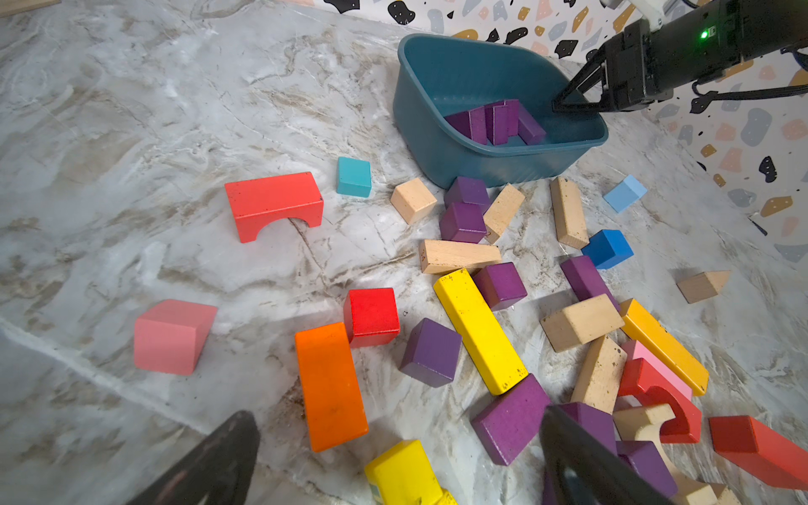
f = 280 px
> Which object is closer to the gripper's fingertips in 3D space, the yellow bar at x=501, y=367 or the orange bar at x=332, y=397?
the orange bar
> Is the purple bar at x=585, y=279 or the teal cube at x=352, y=169 located closer to the gripper's fingertips?
the teal cube
> Hey, the place where the teal storage bin at x=458, y=74 is: how would the orange bar at x=332, y=397 have to move to get there, in the camera's left/right, up/down and forward/back? I need it in mm.
right: 109 millimeters; up: 285 millimeters; forward: 205 millimeters
